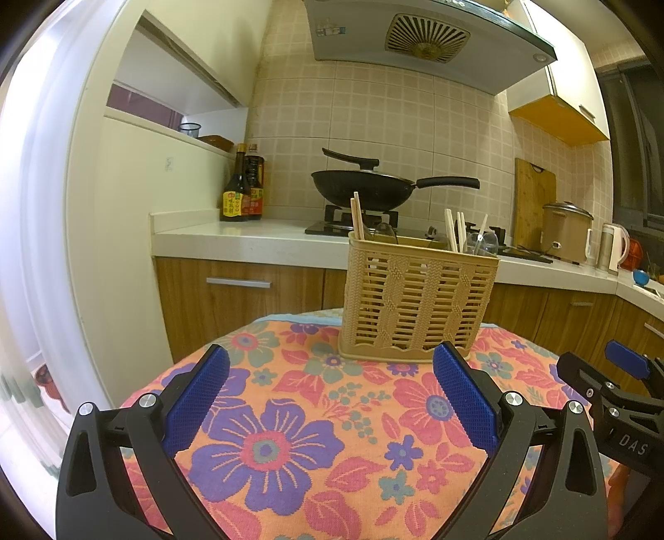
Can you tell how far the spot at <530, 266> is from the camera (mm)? 468
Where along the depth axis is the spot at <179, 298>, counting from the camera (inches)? 20
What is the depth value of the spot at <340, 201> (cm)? 71
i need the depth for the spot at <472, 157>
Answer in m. 0.95
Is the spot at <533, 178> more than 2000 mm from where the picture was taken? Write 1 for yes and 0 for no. 0
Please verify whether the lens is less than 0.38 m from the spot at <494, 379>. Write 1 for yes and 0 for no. 1
